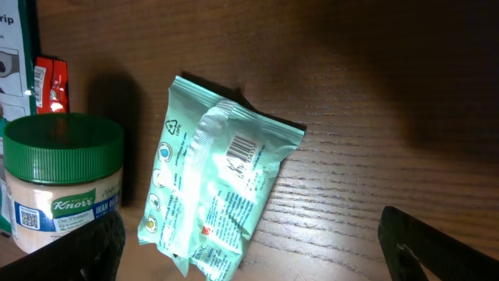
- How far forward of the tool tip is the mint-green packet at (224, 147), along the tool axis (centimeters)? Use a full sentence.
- The forward distance from the fingertips along the tool axis to the mint-green packet at (224, 147) is 6 centimeters.
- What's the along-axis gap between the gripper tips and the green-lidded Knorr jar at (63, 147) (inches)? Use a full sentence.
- Counting only the direction the gripper points, the green-lidded Knorr jar at (63, 147) is ahead of the jaw tips by 2 inches.
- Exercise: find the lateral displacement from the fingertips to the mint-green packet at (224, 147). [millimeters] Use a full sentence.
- The off-center distance of the mint-green packet at (224, 147) from the gripper centerline is 13 millimeters left.
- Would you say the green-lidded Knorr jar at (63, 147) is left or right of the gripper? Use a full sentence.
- To center on the green-lidded Knorr jar at (63, 147), the arm must translate left.
